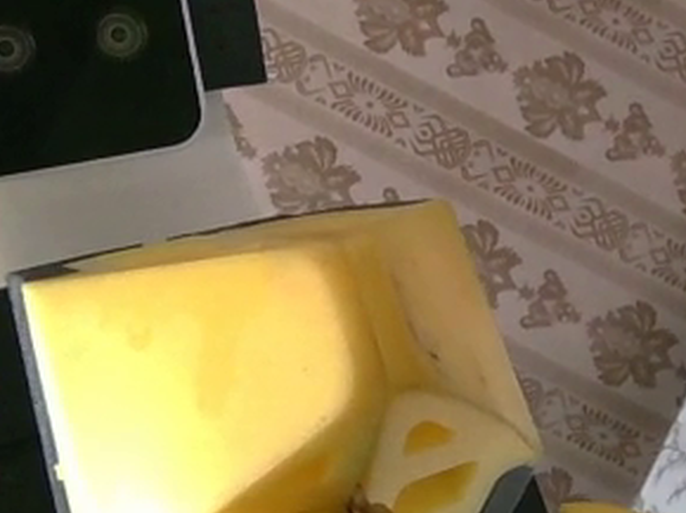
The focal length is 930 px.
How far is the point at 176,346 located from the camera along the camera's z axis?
8.7 cm

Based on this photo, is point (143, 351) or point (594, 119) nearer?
point (143, 351)

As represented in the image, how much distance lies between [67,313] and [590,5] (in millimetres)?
641

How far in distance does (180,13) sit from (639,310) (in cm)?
58.7

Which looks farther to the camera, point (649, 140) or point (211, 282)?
point (649, 140)

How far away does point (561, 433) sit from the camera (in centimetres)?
69.6

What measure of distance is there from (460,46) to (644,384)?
0.29m

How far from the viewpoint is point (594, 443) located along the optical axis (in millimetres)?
695

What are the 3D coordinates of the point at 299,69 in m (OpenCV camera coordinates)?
(-0.031, -0.137, 0.676)

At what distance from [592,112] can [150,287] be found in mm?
629

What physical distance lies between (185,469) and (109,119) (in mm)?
90

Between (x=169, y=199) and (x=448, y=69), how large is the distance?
1.751 ft

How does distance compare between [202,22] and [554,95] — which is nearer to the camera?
[202,22]

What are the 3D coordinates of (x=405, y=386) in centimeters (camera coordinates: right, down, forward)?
(0.5, 1.1, 7.9)

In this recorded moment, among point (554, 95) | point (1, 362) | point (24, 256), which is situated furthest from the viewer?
point (554, 95)

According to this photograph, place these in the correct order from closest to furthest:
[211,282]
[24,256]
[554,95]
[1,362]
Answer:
[211,282] < [1,362] < [24,256] < [554,95]

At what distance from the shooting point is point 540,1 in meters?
0.67

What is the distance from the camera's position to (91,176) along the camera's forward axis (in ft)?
0.53

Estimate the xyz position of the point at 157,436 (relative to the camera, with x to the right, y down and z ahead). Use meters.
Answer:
(-0.017, 0.016, 0.087)

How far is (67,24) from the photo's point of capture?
0.514ft

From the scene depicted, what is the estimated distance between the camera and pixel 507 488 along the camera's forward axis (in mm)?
106

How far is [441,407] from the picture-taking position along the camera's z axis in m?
0.08

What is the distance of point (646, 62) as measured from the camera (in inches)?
26.38
